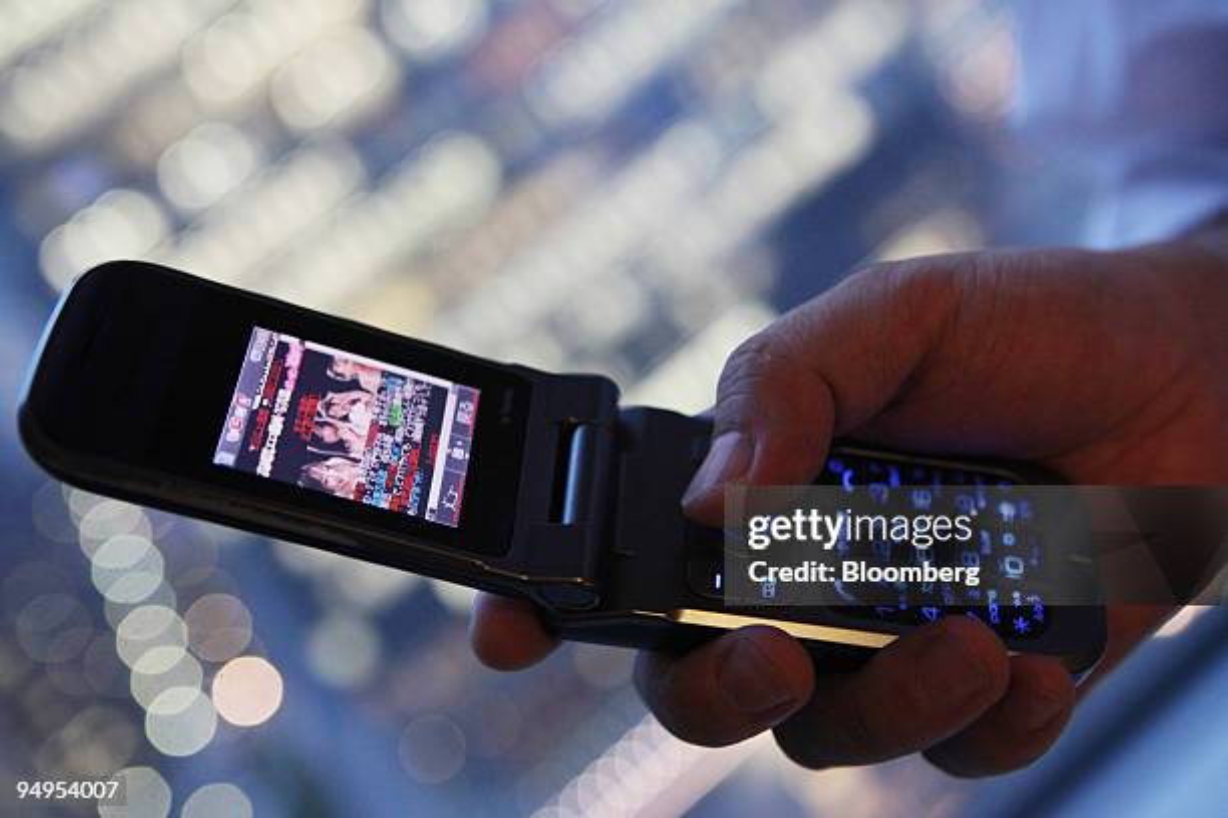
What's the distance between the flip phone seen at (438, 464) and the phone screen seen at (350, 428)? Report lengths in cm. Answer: Straight line: 1.6 cm.
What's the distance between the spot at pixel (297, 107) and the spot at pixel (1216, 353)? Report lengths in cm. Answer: Straight line: 20.9 cm.
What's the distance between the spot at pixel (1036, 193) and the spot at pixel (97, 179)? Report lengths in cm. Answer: Straight line: 22.3 cm.
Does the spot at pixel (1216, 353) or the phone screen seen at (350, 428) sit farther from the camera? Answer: the spot at pixel (1216, 353)
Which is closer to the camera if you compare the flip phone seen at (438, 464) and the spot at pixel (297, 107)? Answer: The flip phone seen at (438, 464), by the look of it.
